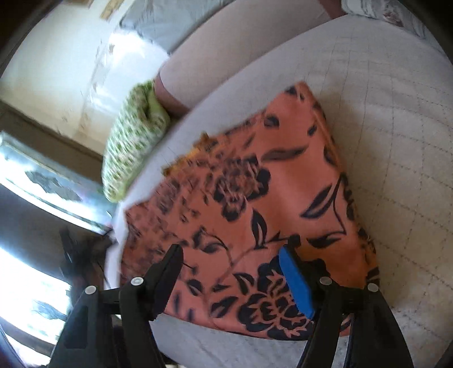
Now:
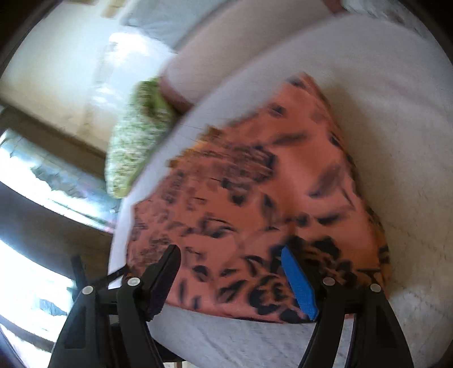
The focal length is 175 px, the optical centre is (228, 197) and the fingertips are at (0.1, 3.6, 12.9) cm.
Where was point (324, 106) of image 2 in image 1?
[319, 118]
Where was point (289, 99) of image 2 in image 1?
[284, 109]
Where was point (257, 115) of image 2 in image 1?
[251, 125]
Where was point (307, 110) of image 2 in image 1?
[301, 123]
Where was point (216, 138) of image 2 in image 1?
[210, 147]
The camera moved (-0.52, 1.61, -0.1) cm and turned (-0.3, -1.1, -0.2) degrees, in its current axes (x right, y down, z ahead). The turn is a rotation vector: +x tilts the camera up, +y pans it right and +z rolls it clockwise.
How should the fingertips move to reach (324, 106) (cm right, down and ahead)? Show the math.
Same point in image 1: (319, 118)
Lens distortion: too large to triangulate
Estimated depth ≈ 14.0 cm
Right of the camera ≈ 9.8 cm
Down from the camera ≈ -9.4 cm
From the fingertips = (right, down, depth) - fingertips = (9.8, -9.4, 14.0) - (0.1, 3.6, 12.9) = (9.7, -13.0, 1.1) cm
Is that point where the fingertips would close? no
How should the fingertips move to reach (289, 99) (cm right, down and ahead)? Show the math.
Same point in image 1: (284, 109)
Lens distortion: too large to triangulate
Estimated depth ≈ 17.6 cm
Right of the camera ≈ 7.4 cm
Down from the camera ≈ -11.8 cm
From the fingertips = (right, down, depth) - fingertips = (7.4, -11.8, 17.6) - (0.1, 3.6, 12.9) = (7.3, -15.4, 4.7) cm
Is that point where the fingertips would close? no
